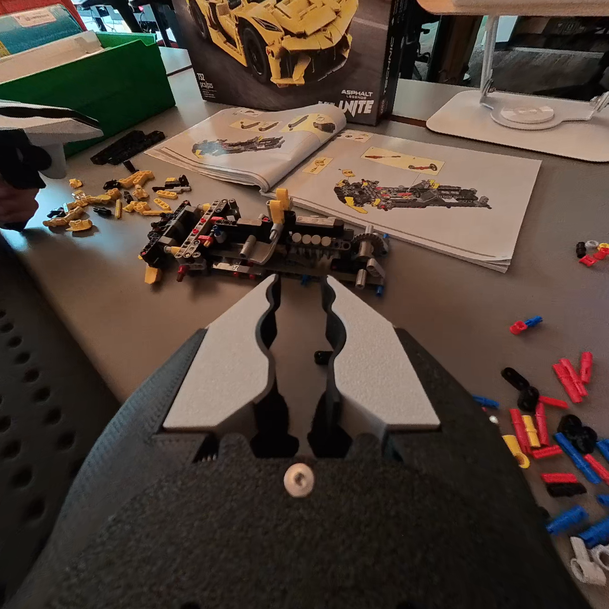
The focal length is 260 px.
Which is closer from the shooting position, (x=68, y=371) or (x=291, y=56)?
(x=68, y=371)

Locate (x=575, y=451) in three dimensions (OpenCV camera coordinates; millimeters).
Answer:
(147, 79, 138)

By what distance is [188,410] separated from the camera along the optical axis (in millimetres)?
67

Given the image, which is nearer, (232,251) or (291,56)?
(232,251)

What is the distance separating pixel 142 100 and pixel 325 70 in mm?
356

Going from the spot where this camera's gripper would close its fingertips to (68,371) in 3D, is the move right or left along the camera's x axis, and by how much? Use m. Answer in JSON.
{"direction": "left", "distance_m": 0.168}

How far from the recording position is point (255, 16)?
1.228 ft

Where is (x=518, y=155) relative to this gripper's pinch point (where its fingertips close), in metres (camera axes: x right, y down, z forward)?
(0.264, -0.168, 0.162)

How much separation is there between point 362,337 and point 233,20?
0.558 m

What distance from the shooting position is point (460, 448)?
0.058 m

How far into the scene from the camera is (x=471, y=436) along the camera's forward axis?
0.199 feet

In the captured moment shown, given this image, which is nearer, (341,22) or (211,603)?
(211,603)

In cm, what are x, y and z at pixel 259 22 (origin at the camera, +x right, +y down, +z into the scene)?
(-6.7, -41.6, 37.7)

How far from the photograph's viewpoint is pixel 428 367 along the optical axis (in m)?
0.079

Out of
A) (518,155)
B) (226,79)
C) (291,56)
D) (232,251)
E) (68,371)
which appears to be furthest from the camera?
(226,79)

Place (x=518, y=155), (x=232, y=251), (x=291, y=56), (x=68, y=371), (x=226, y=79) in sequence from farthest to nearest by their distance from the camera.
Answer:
(x=226, y=79)
(x=291, y=56)
(x=518, y=155)
(x=232, y=251)
(x=68, y=371)

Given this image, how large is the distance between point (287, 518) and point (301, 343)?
0.152 m

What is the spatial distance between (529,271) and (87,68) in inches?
25.87

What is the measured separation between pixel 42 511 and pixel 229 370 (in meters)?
0.153

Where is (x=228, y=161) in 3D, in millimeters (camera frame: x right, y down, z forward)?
(-107, -202, 360)

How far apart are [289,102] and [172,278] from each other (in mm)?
387

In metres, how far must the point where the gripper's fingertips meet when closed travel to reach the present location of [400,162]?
0.269

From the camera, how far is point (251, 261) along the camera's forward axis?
0.757 feet

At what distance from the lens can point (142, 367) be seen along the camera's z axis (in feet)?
0.646

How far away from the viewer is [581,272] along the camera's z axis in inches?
8.23

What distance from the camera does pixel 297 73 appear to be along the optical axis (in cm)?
39.8

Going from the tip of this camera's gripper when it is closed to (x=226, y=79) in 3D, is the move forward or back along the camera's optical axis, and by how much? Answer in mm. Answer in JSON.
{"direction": "forward", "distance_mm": 319}
